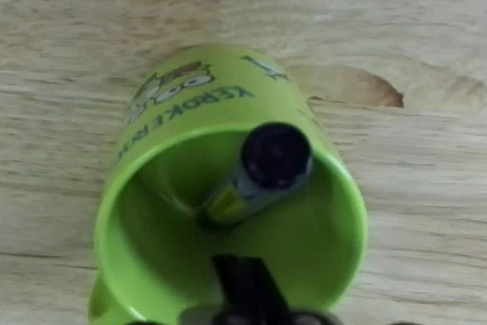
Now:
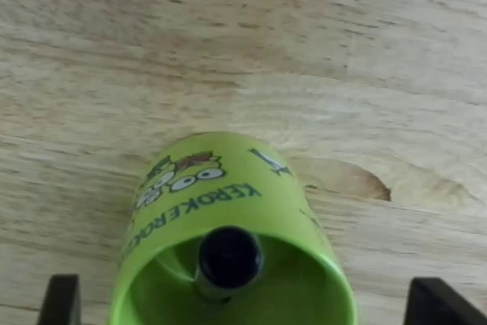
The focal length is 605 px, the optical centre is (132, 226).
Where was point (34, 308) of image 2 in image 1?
[34, 255]
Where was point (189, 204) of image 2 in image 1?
[173, 111]
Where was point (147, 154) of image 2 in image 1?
[133, 75]
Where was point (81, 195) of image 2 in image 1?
[68, 128]
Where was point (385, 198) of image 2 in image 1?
[397, 104]
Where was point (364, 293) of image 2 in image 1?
[378, 213]
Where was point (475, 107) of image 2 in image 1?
out of view
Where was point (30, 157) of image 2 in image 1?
[10, 90]
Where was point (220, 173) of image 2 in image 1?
[208, 78]
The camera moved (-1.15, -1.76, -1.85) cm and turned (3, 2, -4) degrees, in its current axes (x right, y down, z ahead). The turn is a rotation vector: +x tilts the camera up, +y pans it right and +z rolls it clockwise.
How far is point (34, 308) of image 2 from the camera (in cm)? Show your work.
In image 1: (34, 255)
Lens distortion: small
With the camera's turn undone = (34, 255) rotated by (-3, -2, 4) degrees = (9, 279)
Parallax in y = 279 − 308 = -29 px
Pixels from centre = 279 − 226 = 53 px
Depth = (focal length × move down − pixels from centre × move ahead) / parallax = (605 × (-1.76) − 53 × (-1.85)) / (-29) = (-1064.8 − (-98.05)) / (-29) = -966.75 / (-29) = 33.3 cm
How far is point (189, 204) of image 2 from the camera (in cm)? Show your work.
In image 1: (173, 111)
Lens distortion: small
With the camera's turn undone = (173, 111) rotated by (-3, -2, 4) degrees = (158, 146)
Parallax in y = 146 − 204 = -58 px
Pixels from centre = 146 − 226 = -80 px
Depth = (focal length × move down − pixels from centre × move ahead) / parallax = (605 × (-1.76) − (-80) × (-1.85)) / (-58) = (-1064.8 − 148) / (-58) = -1212.8 / (-58) = 20.9 cm
